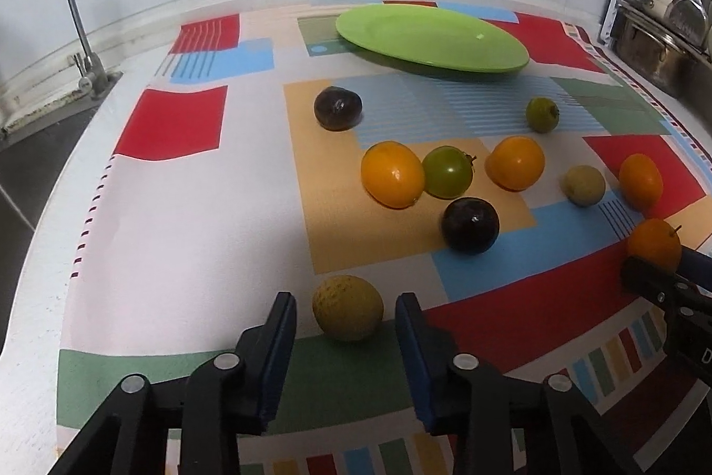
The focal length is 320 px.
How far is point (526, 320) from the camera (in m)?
0.126
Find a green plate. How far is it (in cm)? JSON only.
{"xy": [429, 36], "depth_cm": 32.5}
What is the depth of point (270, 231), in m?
0.158
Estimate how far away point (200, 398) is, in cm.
6.1
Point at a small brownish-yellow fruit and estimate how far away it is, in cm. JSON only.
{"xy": [347, 307], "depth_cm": 11.2}
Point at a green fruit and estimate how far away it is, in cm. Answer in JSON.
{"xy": [449, 171], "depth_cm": 15.7}
